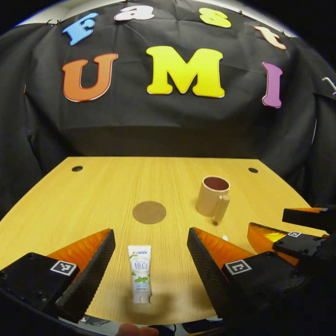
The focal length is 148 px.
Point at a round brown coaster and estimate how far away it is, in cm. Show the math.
Location: (149, 211)
Opposite edges: (132, 212), (166, 212)
Size in pixels = 166 - 132 = 34 px
Actual size: about 8.6 cm
Distance from the camera = focal length * actual size / size in pixels = 148 * 8.6 / 34 = 37.4 cm
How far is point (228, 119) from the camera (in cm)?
57.9
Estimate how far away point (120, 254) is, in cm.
24.7
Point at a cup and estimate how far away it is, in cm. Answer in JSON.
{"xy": [213, 197], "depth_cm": 31.0}
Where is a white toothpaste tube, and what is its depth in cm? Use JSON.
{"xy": [140, 274], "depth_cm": 19.0}
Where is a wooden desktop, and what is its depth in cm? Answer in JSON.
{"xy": [118, 186], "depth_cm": 45.8}
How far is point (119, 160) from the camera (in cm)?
63.3
